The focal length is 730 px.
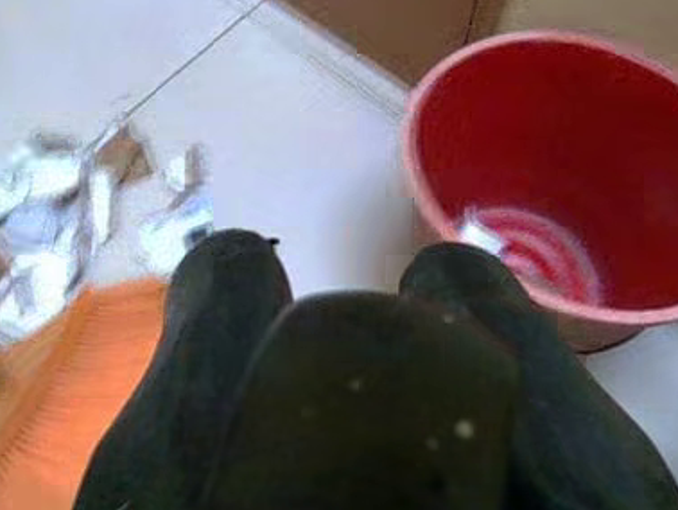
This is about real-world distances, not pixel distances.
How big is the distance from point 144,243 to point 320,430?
0.881 m

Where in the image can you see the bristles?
(56, 426)

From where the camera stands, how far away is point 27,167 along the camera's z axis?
975 millimetres

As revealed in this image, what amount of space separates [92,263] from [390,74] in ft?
1.490

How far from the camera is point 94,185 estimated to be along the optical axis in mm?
953

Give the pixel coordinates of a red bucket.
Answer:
[585, 184]

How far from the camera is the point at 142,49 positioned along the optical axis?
106.6 cm

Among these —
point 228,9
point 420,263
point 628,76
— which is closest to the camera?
point 420,263

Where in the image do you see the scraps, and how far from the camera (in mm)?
[45, 223], 935 mm

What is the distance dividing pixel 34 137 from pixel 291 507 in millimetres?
1044

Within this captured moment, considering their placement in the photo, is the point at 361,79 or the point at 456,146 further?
the point at 361,79

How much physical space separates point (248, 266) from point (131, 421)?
0.023 meters

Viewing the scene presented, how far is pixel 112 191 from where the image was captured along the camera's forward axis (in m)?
0.948

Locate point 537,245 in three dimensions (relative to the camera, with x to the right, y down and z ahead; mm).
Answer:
(216, -11, 803)

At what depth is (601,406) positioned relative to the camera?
0.237 ft

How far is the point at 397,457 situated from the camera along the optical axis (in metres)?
0.068

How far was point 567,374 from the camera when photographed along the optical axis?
74 millimetres

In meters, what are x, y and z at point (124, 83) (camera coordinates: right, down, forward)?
(-0.316, -0.252, 1.039)

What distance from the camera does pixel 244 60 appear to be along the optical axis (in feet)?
3.412

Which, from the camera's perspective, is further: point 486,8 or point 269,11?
point 269,11
